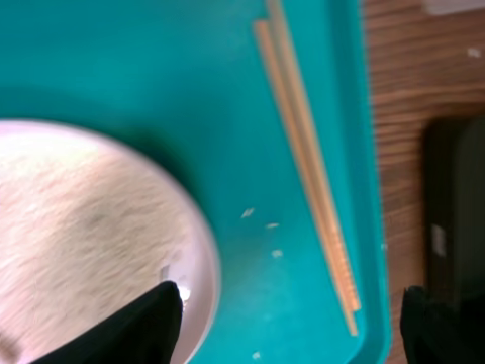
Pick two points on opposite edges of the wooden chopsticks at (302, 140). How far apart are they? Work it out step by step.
True span: about 24.6 cm
Edge pixels: (268, 18), (357, 334)
Apparent span = sqrt((357 - 268)^2 + (334 - 18)^2) = 328 px
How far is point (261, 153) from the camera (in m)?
0.21
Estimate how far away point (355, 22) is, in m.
0.19
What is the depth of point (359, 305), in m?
0.26
